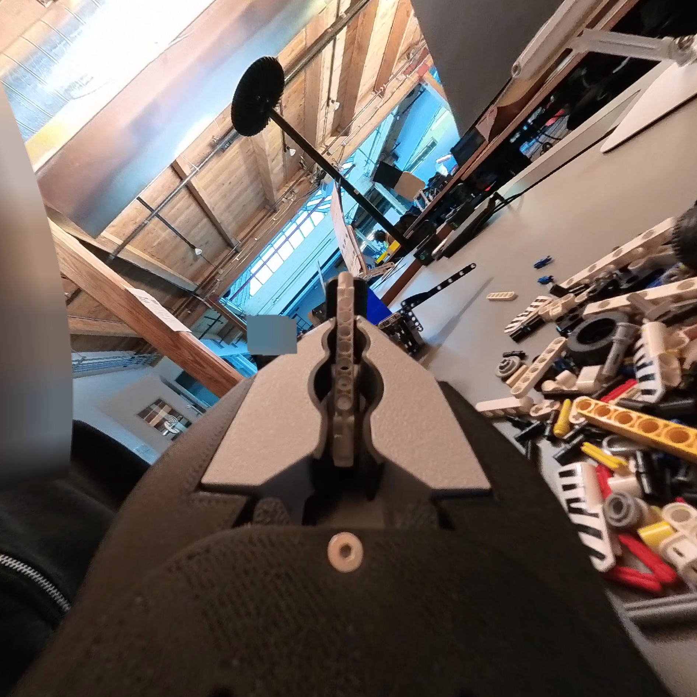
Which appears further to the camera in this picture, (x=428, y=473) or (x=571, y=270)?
(x=571, y=270)

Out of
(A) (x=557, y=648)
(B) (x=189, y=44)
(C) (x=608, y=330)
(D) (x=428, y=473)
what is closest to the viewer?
(A) (x=557, y=648)

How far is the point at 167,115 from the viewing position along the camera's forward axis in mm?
2090

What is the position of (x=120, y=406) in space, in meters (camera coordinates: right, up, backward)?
(-3.192, -0.813, -4.149)

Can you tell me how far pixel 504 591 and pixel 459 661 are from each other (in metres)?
0.012

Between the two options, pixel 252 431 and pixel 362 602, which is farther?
pixel 252 431

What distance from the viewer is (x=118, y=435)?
377.4 centimetres

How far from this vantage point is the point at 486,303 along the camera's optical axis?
32.5cm

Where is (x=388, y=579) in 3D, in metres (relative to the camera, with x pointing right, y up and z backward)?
(0.006, -0.036, -0.047)

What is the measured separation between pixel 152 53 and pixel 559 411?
9.329 feet

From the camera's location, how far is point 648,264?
0.166m

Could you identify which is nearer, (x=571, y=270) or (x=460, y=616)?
(x=460, y=616)

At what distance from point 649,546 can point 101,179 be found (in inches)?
115.67

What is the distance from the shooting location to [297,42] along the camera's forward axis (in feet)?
12.376

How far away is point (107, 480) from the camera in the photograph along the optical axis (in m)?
0.312

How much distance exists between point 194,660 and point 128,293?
2.297 metres

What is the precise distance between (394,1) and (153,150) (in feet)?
17.862

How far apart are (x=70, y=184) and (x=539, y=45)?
283.1 centimetres

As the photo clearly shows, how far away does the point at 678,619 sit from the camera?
7.6 cm

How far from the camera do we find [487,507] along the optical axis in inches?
2.39

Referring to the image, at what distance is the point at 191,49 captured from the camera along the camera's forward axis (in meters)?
2.090

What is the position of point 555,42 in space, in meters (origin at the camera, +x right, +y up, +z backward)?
(0.205, 0.302, -0.292)

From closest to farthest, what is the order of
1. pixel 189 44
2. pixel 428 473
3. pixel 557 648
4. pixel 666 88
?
1. pixel 557 648
2. pixel 428 473
3. pixel 666 88
4. pixel 189 44
